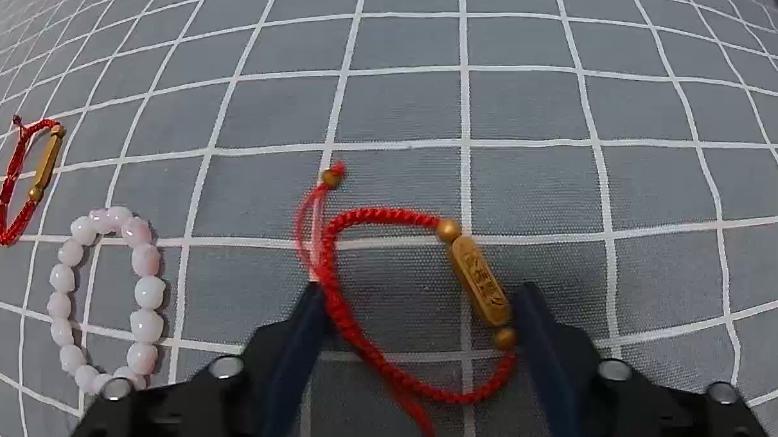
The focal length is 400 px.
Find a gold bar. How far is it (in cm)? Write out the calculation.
Location: (473, 273)
Endpoints: (456, 239), (502, 324)
Size in the image = √((502 - 456)² + (324 - 239)²) = 97 px
Actual size ≈ 2.9 cm
Depth = focal length · actual size / size in the image = 400 · 2.9 / 97 = 12.0 cm
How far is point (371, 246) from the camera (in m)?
0.12
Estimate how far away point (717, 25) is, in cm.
17.8
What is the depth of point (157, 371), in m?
0.10
